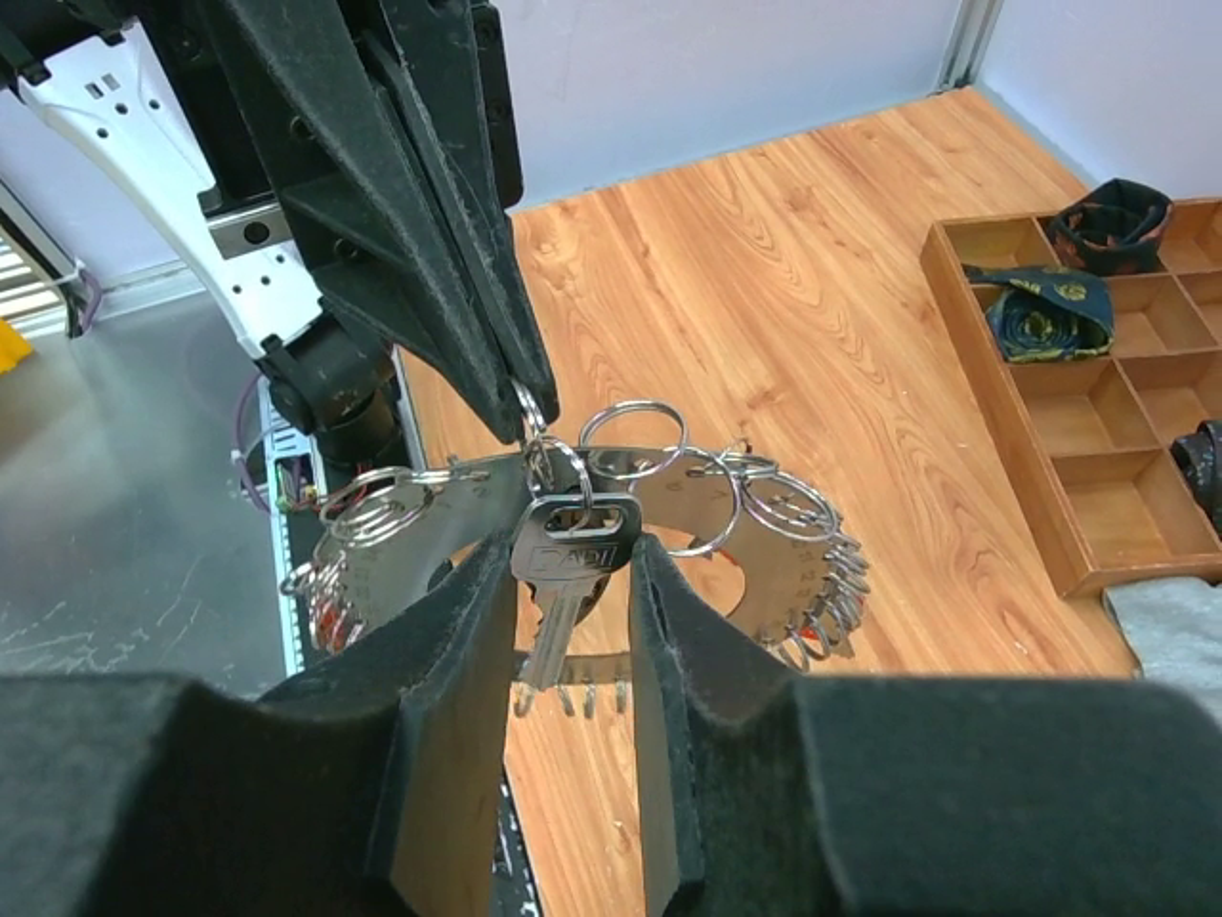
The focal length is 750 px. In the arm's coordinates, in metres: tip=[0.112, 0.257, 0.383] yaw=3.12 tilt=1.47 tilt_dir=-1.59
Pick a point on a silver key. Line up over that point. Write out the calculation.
Silver key: pixel (562, 562)
Spot straight below the gripper: (573, 551)
Offset right in the picture ≈ -0.003 m
Offset up in the picture ≈ -0.001 m
Picture right, in the arm's axes = (cos(yaw), sin(yaw)) = (cos(3.12), sin(3.12)) = (-1.000, 0.022)
Picture up, in the arm's axes = (-sin(yaw), cos(yaw)) = (-0.022, -1.000)
Move = offset right · picture right + offset up · picture up = -0.003 · (-1.000, 0.022) + (-0.001) · (-0.022, -1.000) = (0.003, 0.001) m
Target = tip + move = (0.112, 0.257) + (0.003, 0.001) = (0.115, 0.258) m
Length of the move = √(0.003² + 0.001²) = 0.003 m
Lined up before the move (within 0.02 m)? 0.003 < 0.02, so yes
